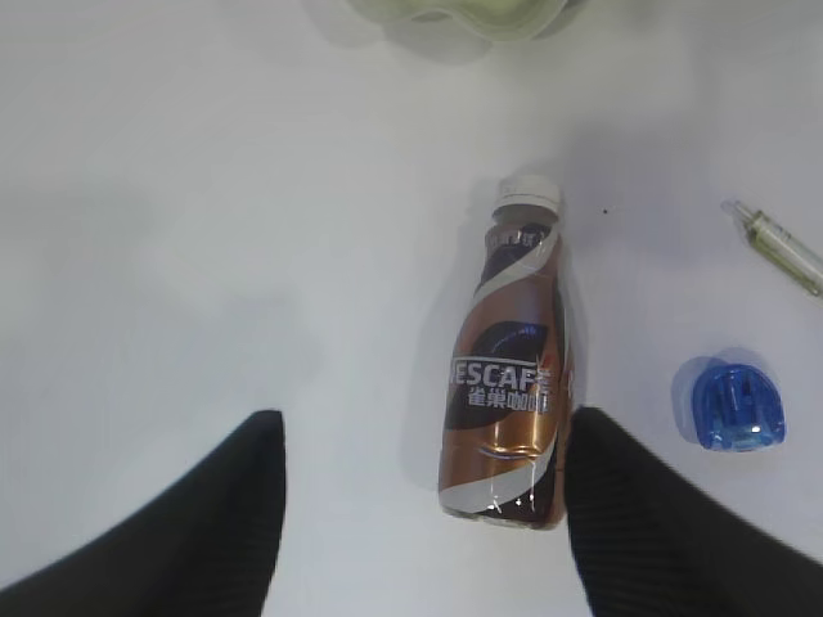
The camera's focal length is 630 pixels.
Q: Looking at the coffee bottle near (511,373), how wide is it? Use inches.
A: 2.1
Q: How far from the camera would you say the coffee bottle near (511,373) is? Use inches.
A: 10.8
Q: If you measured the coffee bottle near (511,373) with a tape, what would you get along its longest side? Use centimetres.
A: 16.1
